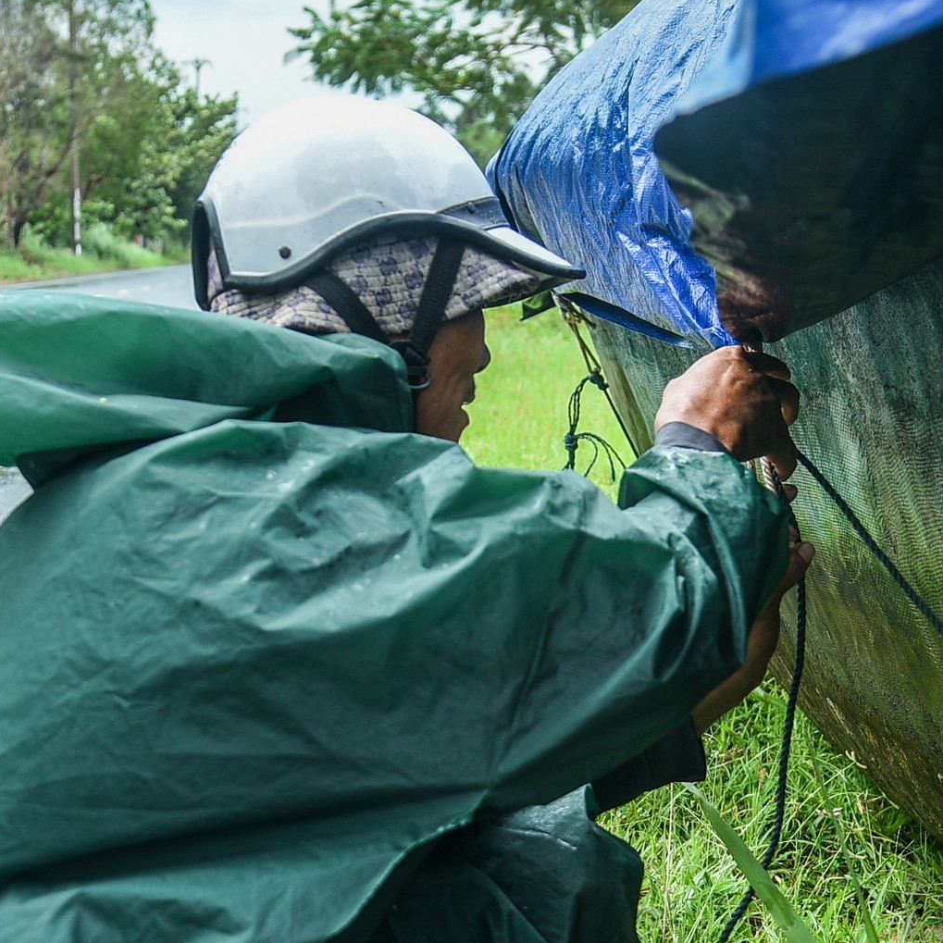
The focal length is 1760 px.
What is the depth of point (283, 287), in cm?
123.1
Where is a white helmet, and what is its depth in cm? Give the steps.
Pixel: (351, 205)
Endpoints: (199, 198), (584, 272)
Apparent size = √((584 − 199)² + (272 − 198)²) = 392 px
Actual size ≈ 28.3 cm
Depth = focal length × actual size / apparent size = 1760 × 28.3 / 392 = 127.1 cm
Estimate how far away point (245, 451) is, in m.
1.020
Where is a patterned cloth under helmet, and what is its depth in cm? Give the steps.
Pixel: (380, 289)
Endpoints: (214, 303), (543, 278)
Apparent size = √((543 − 214)² + (303 − 278)²) = 330 px
Actual size ≈ 23.5 cm
Depth = focal length × actual size / apparent size = 1760 × 23.5 / 330 = 125.3 cm
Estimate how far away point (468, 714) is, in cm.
99.7
